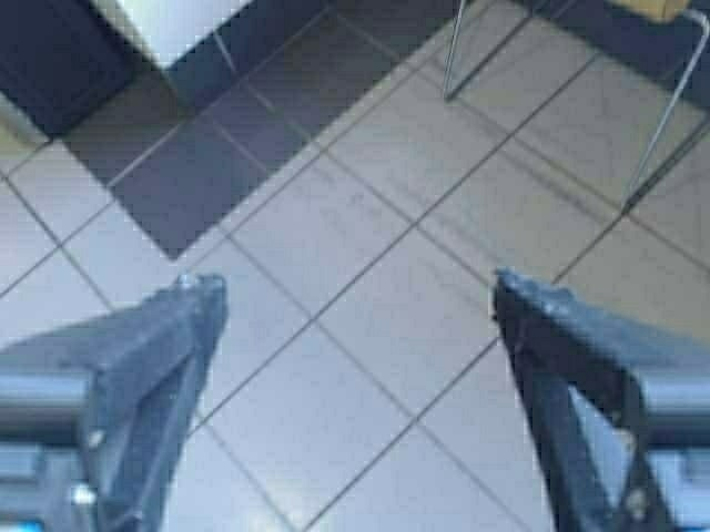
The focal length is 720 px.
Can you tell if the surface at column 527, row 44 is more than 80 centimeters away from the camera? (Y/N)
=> Y.
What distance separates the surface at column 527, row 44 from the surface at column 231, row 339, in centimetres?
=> 86
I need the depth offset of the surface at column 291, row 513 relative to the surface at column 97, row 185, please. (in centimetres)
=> -32
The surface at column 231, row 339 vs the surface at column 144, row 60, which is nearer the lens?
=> surface at column 231, row 339
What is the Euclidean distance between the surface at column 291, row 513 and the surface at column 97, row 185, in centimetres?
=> 82
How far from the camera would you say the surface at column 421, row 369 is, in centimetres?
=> 130
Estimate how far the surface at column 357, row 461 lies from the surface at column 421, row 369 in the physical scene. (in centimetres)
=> 20
